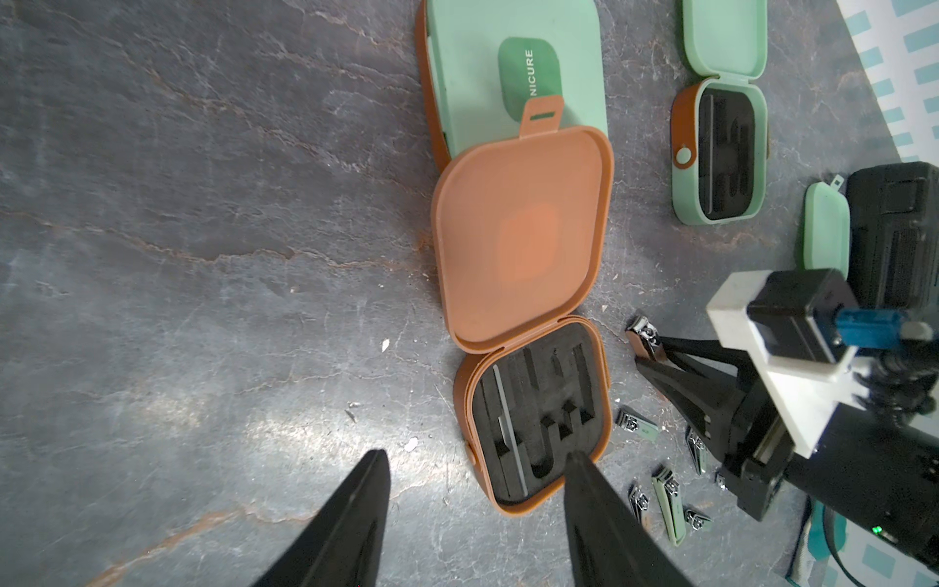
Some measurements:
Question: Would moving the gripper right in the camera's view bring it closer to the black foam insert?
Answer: Yes.

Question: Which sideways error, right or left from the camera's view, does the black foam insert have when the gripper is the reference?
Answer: Right.

